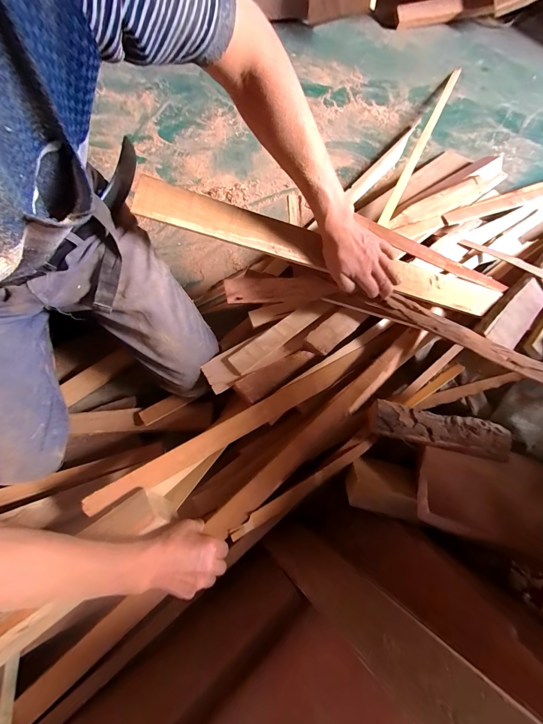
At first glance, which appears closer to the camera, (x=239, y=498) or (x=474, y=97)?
(x=239, y=498)

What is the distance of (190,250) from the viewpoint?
0.778 m

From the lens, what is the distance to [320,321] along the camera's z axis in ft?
1.861

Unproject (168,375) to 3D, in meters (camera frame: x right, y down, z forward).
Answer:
(-0.200, 0.026, 0.544)

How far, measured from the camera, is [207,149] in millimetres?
859

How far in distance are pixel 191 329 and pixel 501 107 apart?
3.970 feet

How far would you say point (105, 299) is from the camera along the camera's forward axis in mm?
478

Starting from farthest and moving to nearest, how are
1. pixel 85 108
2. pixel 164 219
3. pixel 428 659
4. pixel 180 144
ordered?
pixel 180 144
pixel 164 219
pixel 428 659
pixel 85 108

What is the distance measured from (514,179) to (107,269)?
43.71 inches

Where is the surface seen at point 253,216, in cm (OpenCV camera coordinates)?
(-3.1, -24.7, 47.7)

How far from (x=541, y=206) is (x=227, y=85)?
2.907 ft

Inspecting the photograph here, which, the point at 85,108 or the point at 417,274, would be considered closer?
the point at 85,108

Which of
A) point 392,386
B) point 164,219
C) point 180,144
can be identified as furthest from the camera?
point 180,144

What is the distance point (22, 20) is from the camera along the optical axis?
0.163 meters

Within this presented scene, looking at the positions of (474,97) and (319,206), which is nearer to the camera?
(319,206)

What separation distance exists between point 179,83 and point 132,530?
49.43 inches

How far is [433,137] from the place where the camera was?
877 millimetres

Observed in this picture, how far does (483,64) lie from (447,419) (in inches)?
48.09

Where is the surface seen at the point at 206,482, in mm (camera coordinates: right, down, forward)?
(-128, 238, 555)

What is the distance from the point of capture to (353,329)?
22.11 inches

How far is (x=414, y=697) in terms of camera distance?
0.284 meters

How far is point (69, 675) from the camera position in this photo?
0.462 metres

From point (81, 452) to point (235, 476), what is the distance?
0.333 meters
